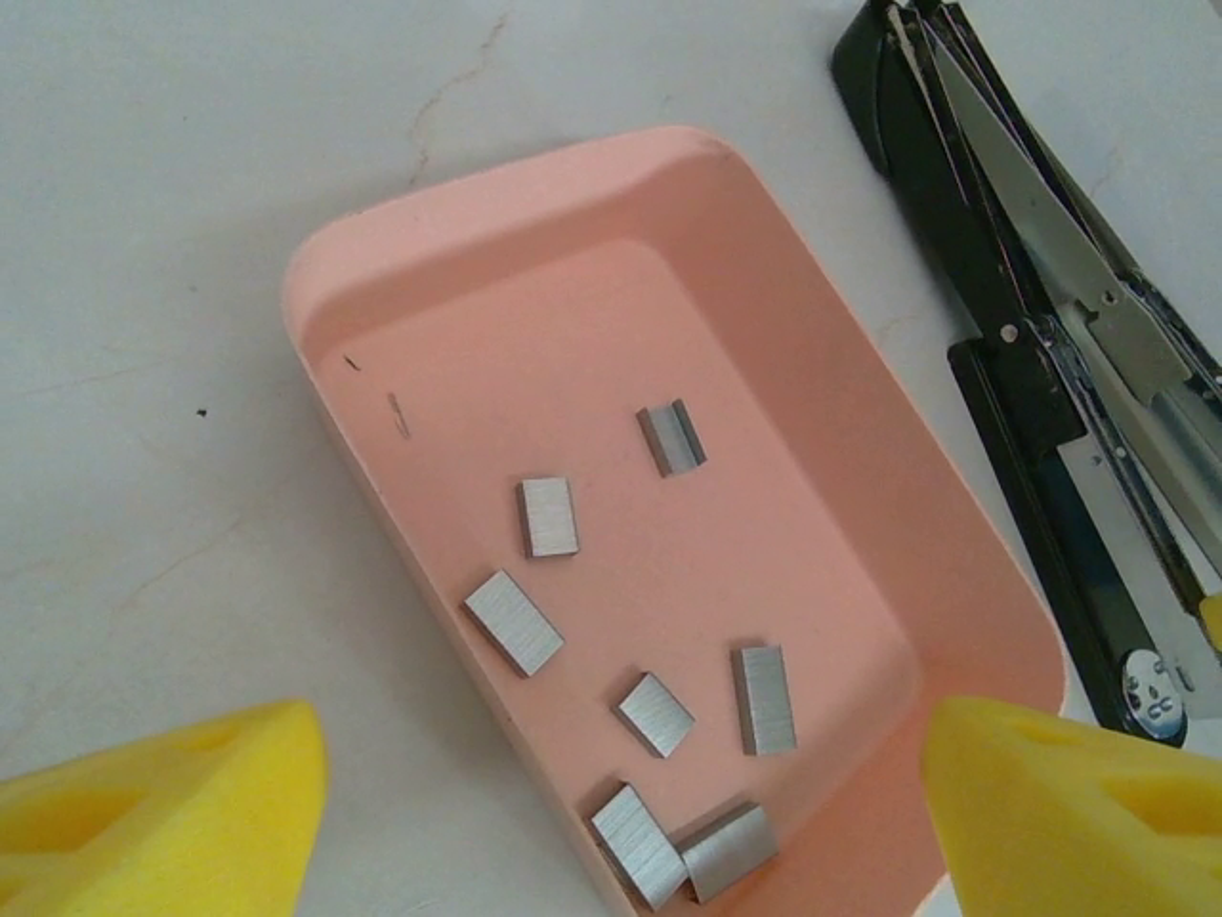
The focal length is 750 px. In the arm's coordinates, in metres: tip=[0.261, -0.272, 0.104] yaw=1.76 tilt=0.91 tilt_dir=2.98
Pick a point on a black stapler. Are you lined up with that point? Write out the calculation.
Black stapler: pixel (1070, 440)
Spot straight below the gripper: (466, 750)
Offset right in the picture ≈ 0.189 m
Offset up in the picture ≈ 0.095 m
Picture right, in the arm's axes = (cos(yaw), sin(yaw)) = (cos(1.76), sin(1.76)) = (-0.188, 0.982)
Picture up, in the arm's axes = (-sin(yaw), cos(yaw)) = (-0.982, -0.188)
Move = offset right * picture right + offset up * picture up = 0.189 * (-0.188, 0.982) + 0.095 * (-0.982, -0.188) = (-0.129, 0.168) m
New position = tip + move = (0.261, -0.272) + (-0.129, 0.168) = (0.132, -0.104) m
Distance to move = sqrt((-0.129)^2 + 0.168^2) = 0.212 m
Lined up (within 0.02 m)? 0.212 >= 0.02, so no
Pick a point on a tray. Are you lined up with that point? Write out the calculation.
Tray: pixel (440, 249)
Spot straight below the gripper: (466, 750)
Offset right in the picture ≈ -0.020 m
Offset up in the picture ≈ 0.109 m
Picture right, in the arm's axes = (cos(yaw), sin(yaw)) = (cos(1.76), sin(1.76)) = (-0.188, 0.982)
Picture up, in the arm's axes = (-sin(yaw), cos(yaw)) = (-0.982, -0.188)
Move = offset right * picture right + offset up * picture up = -0.020 * (-0.188, 0.982) + 0.109 * (-0.982, -0.188) = (-0.103, -0.040) m
New position = tip + move = (0.261, -0.272) + (-0.103, -0.040) = (0.158, -0.312) m
Distance to move = sqrt((-0.103)^2 + (-0.040)^2) = 0.110 m
Lined up (within 0.02 m)? 0.110 >= 0.02, so no
